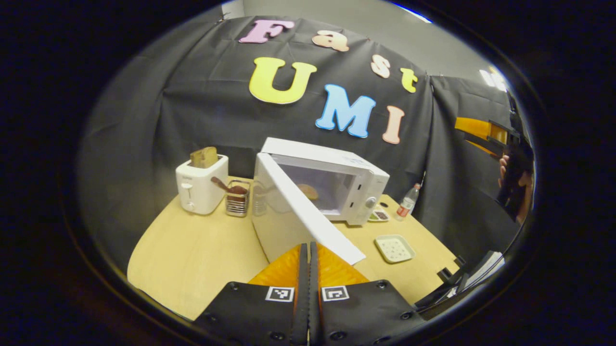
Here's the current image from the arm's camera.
**Depth-wise, which is further back, the point at (439, 201) or the point at (331, 193)?**
the point at (439, 201)

**Given the point at (403, 138) and the point at (389, 92), return the one closer to the camera.**
the point at (389, 92)

**Which is farther from the spot the photo was taken from, the point at (242, 112) or the point at (224, 220)?**
the point at (242, 112)

**Give me the range from the camera to the point at (342, 111). Don't use digits.**
eighty-two centimetres

**Let me check the distance from the point at (242, 112) to the point at (403, 138). Don't use digits.**
one hundred twelve centimetres

**Length of the straight line joining the point at (331, 193) and the point at (342, 111)? Don't use digits.**
fifty-five centimetres

